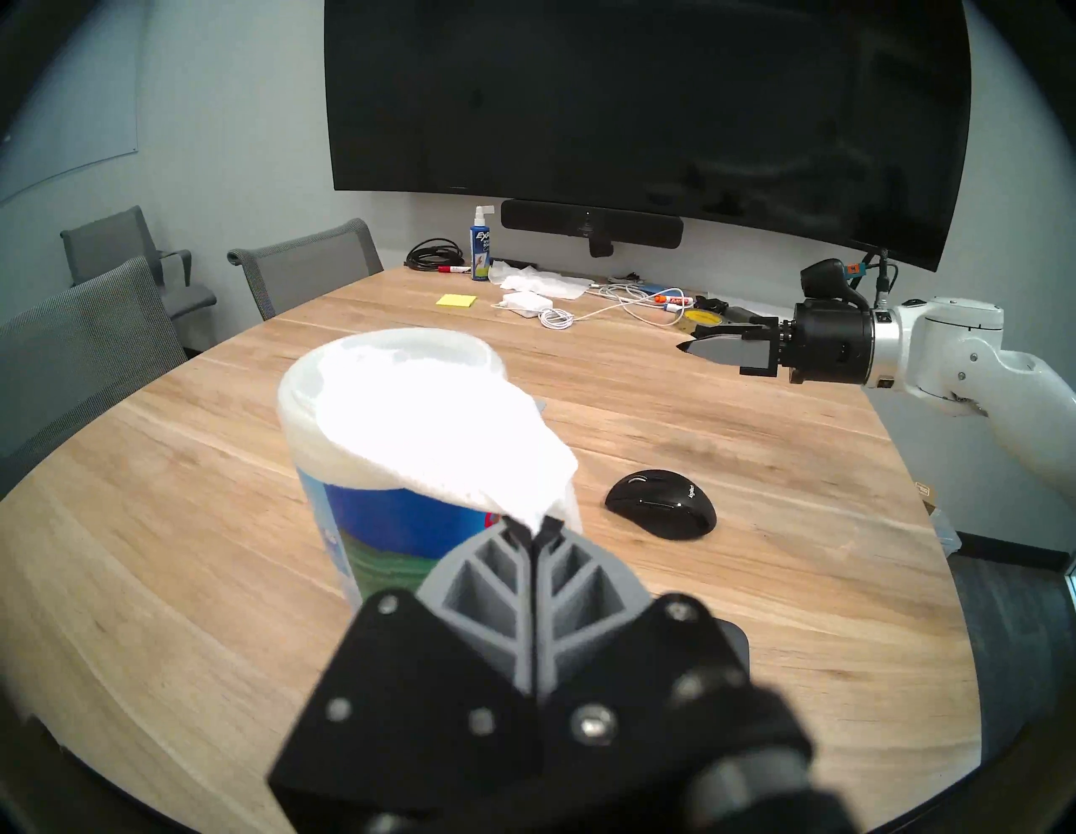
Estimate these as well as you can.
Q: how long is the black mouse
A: Around 97 mm
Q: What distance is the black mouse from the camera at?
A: Around 374 mm
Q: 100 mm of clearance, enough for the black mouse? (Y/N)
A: Y
